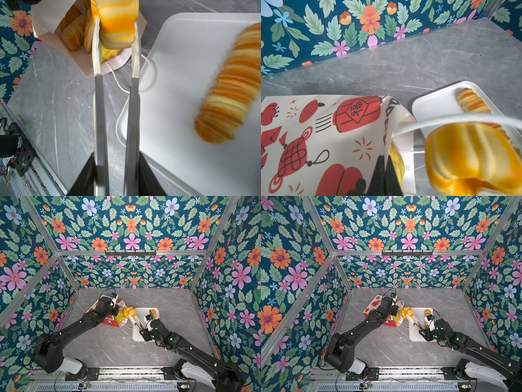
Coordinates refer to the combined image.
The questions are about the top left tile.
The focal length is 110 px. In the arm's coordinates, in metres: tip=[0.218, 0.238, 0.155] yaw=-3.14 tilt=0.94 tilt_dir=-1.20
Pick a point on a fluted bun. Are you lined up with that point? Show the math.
Fluted bun: at (116, 25)
Going straight down, the gripper lands at: (114, 157)
Gap right in the image ~ 0.013 m
Gap up in the image ~ 0.118 m
Image right, in the arm's axes = (cos(yaw), sin(yaw)) = (cos(-3.14), sin(-3.14)) = (-1.000, -0.002)
Image up, in the arm's axes = (-sin(yaw), cos(yaw)) = (0.002, -1.000)
Move = gap right * image right + gap up * image up = 0.013 * (-1.000, -0.002) + 0.118 * (0.002, -1.000) = (-0.013, -0.118) m
New position = tip + move = (0.218, 0.238) + (-0.013, -0.118) = (0.205, 0.120) m
Distance to move = sqrt((-0.013)**2 + (-0.118)**2) = 0.119 m
Lined up (within 0.02 m)? 0.119 >= 0.02, so no
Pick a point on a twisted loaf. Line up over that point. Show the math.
Twisted loaf: at (229, 88)
Going straight down, the gripper lands at: (114, 157)
Gap right in the image ~ 0.137 m
Gap up in the image ~ 0.081 m
Image right, in the arm's axes = (cos(yaw), sin(yaw)) = (cos(-3.14), sin(-3.14)) = (-1.000, -0.002)
Image up, in the arm's axes = (-sin(yaw), cos(yaw)) = (0.002, -1.000)
Move = gap right * image right + gap up * image up = 0.137 * (-1.000, -0.002) + 0.081 * (0.002, -1.000) = (-0.137, -0.081) m
New position = tip + move = (0.218, 0.238) + (-0.137, -0.081) = (0.081, 0.157) m
Distance to move = sqrt((-0.137)**2 + (-0.081)**2) = 0.159 m
Lined up before the move (within 0.02 m)? 0.159 >= 0.02, so no
